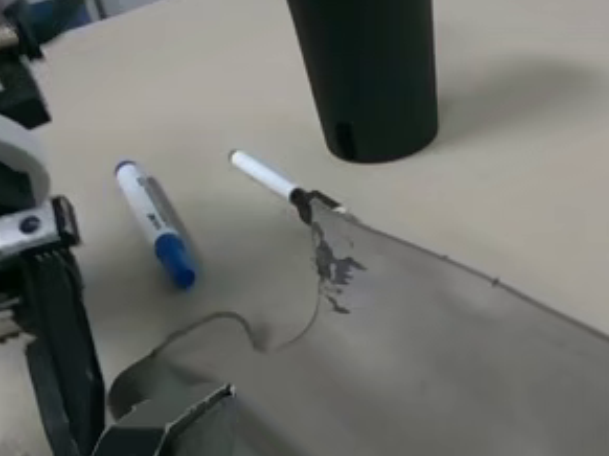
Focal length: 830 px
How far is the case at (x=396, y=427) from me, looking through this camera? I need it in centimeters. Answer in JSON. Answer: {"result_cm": 24.4}
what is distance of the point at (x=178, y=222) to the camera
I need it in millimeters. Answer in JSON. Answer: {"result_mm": 379}
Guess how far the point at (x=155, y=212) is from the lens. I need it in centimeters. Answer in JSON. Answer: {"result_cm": 36.3}
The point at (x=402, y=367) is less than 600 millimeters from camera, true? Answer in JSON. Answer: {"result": true}
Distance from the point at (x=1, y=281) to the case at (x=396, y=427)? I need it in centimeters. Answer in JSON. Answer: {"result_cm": 12.2}
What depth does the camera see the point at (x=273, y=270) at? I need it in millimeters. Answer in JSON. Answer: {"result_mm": 330}
